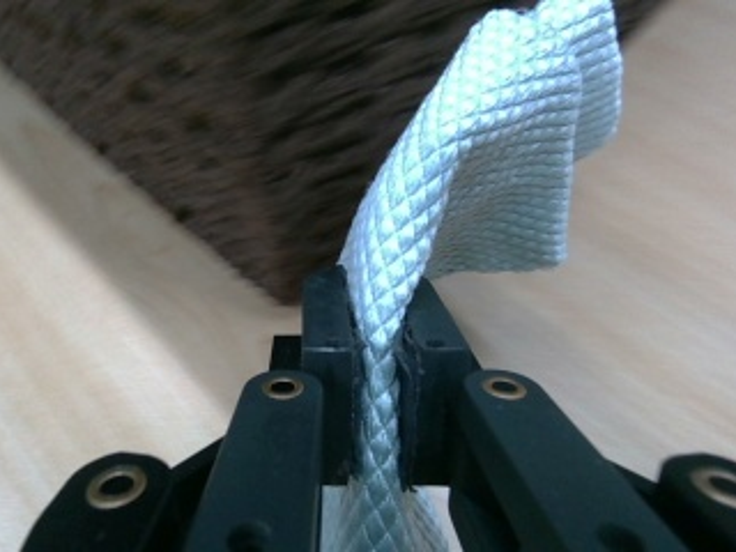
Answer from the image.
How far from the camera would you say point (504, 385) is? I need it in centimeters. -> approximately 7.3 centimeters
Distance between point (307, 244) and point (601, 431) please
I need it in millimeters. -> approximately 103 millimeters
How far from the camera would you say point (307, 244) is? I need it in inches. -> approximately 5.8 inches
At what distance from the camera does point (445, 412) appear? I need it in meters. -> approximately 0.078 meters
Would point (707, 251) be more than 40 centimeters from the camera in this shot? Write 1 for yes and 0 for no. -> 0
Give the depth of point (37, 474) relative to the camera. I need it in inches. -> approximately 5.5 inches
